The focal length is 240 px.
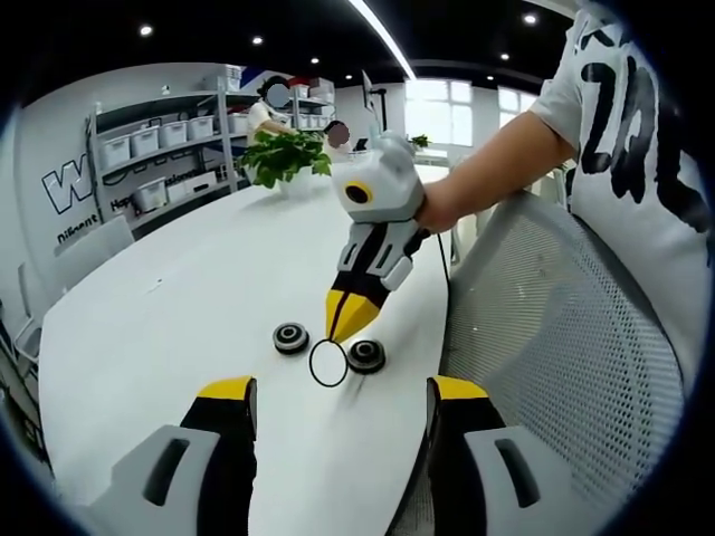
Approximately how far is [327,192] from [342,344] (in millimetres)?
791

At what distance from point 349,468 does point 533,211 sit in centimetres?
34.3

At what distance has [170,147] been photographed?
1418mm

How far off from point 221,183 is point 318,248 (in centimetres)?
234.7

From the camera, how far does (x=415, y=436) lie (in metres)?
0.173

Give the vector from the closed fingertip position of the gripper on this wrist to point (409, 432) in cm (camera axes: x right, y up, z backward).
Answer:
(4.9, -8.9, -6.1)

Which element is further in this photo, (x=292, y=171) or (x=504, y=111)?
(x=504, y=111)

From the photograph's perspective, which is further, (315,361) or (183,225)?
(183,225)

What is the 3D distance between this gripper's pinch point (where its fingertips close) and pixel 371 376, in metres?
0.132

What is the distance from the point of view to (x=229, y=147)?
2048mm

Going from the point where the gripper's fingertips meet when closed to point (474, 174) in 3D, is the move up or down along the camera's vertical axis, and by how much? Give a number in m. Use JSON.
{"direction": "up", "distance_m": 0.176}

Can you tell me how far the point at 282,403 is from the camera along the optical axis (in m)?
0.208

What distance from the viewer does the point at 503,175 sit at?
0.766 feet

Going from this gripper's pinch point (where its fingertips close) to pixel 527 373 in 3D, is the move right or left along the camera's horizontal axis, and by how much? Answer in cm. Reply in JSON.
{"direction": "right", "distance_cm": 15.9}

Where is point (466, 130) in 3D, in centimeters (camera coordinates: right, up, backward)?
(249.5, 310.2, -403.6)

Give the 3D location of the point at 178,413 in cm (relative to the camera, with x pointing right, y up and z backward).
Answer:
(-19.8, -16.2, -17.8)

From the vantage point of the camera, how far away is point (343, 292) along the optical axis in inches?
8.54

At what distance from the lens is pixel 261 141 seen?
2.632 feet

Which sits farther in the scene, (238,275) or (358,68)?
(358,68)

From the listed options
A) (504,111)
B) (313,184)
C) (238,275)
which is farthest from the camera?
(504,111)

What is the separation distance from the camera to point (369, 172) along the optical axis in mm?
189

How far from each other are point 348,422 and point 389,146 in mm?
254

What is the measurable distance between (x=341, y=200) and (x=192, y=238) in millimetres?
656

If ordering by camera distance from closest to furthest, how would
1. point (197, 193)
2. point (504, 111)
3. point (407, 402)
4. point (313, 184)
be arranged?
point (407, 402) < point (313, 184) < point (197, 193) < point (504, 111)

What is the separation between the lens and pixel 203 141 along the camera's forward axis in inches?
67.91

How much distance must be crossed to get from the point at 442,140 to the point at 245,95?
4100mm

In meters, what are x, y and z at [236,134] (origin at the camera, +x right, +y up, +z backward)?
(-1.303, 1.552, -2.105)
